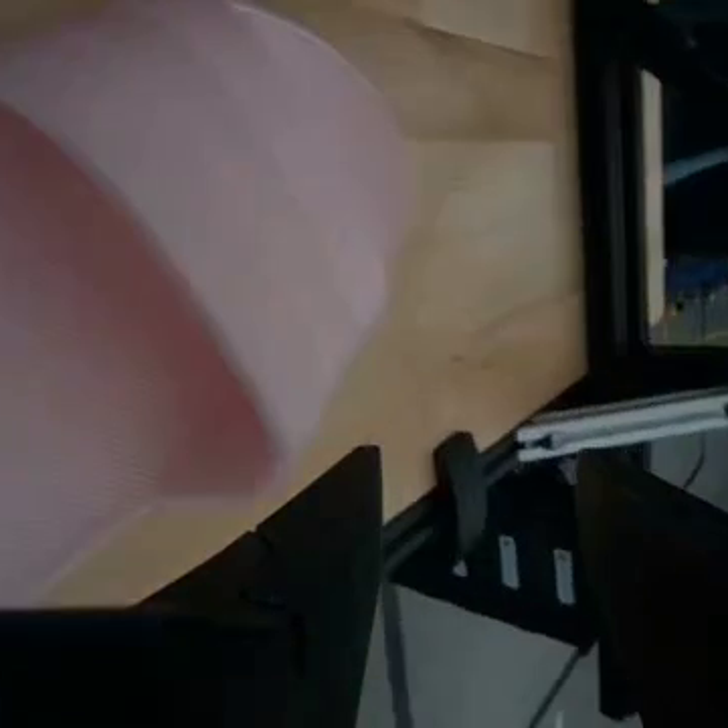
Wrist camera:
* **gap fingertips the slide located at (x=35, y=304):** 0.08 m
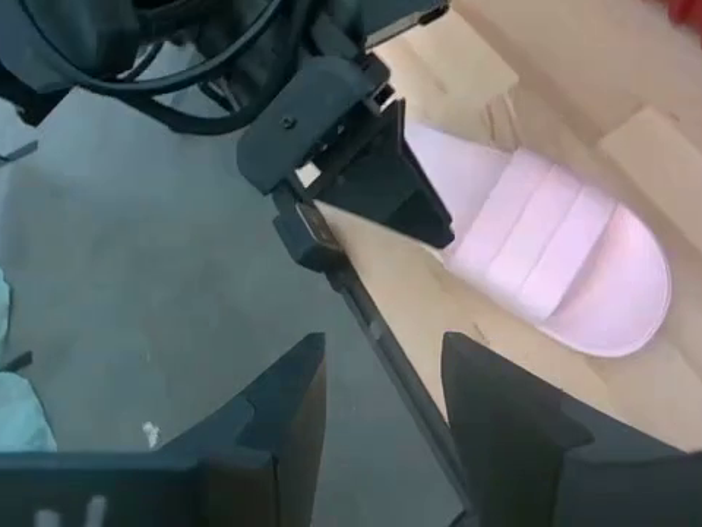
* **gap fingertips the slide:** 0.21 m
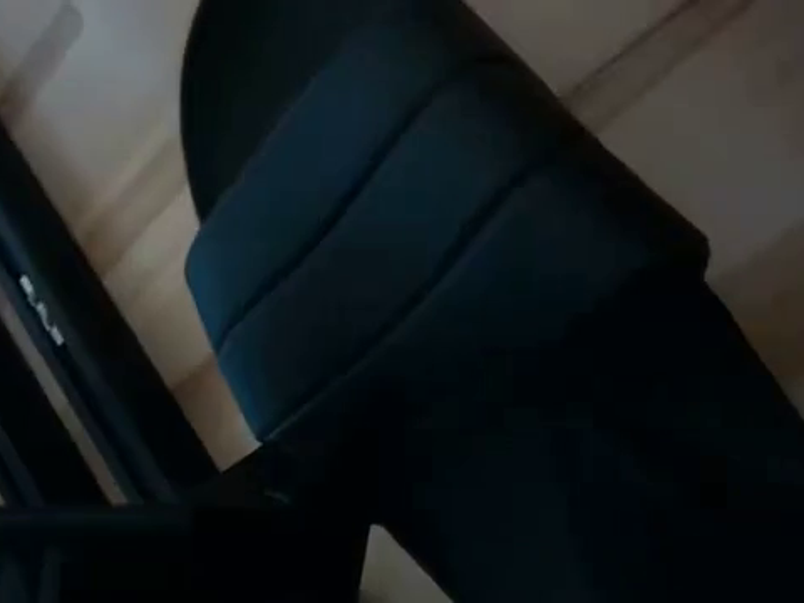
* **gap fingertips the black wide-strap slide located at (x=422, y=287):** 0.03 m
